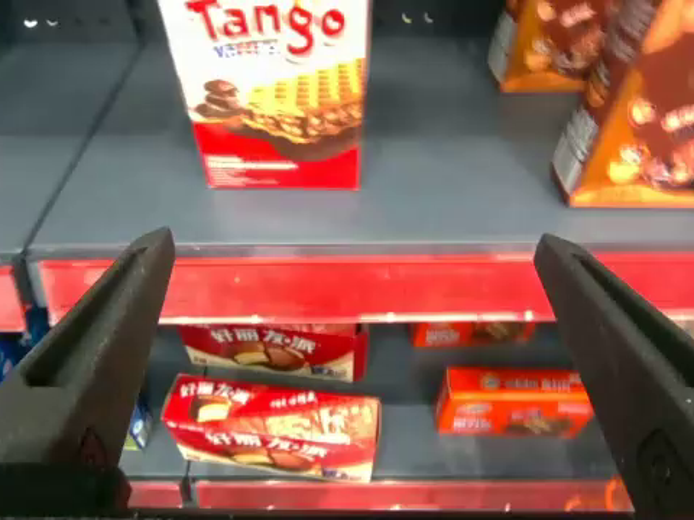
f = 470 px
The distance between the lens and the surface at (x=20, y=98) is 39.5 centimeters.
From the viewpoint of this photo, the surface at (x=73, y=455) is 6.9 centimeters away.
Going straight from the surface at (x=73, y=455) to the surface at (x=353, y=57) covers 25.6 centimeters.
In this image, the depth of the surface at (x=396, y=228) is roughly 30.8 centimeters.
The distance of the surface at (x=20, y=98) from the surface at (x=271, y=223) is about 27.6 centimeters.
